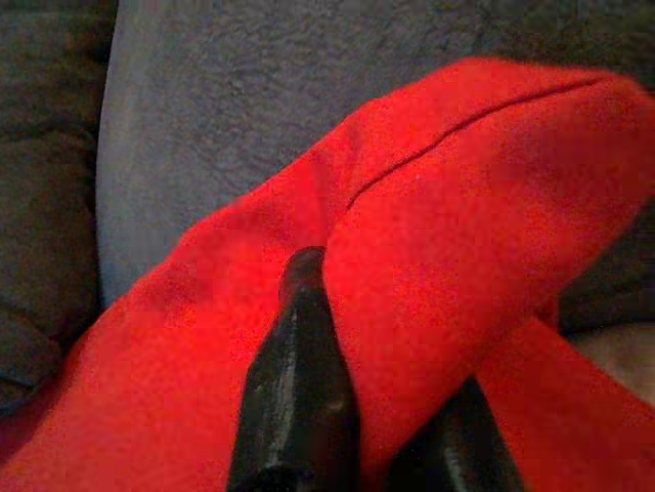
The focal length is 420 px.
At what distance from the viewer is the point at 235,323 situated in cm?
11.6

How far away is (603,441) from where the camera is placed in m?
0.083

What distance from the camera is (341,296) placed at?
6.1 cm

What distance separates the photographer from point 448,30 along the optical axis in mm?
83

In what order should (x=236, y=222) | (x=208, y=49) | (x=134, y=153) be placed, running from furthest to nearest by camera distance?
(x=134, y=153) > (x=208, y=49) > (x=236, y=222)

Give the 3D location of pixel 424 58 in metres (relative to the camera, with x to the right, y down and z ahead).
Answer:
(0.021, -0.039, 0.088)

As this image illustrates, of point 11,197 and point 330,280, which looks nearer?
point 330,280

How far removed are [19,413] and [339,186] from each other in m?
0.200

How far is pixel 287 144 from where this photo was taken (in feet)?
0.424

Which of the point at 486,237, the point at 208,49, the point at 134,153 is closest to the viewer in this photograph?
the point at 486,237

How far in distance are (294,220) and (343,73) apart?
0.042 metres

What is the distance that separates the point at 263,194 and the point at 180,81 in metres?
0.084

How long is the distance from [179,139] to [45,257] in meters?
0.111

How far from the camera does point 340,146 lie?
9.8cm

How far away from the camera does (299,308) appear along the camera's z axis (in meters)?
0.063

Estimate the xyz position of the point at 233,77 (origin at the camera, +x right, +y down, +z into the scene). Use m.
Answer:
(-0.033, -0.058, 0.143)

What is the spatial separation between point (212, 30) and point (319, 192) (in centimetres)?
8.6

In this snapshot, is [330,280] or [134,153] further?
[134,153]

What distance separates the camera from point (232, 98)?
5.74 inches

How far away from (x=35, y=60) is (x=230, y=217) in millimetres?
242

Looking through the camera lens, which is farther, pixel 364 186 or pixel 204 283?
pixel 204 283

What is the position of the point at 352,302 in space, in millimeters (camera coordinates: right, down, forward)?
(4, 9, 59)

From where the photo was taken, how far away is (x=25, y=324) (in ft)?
0.653
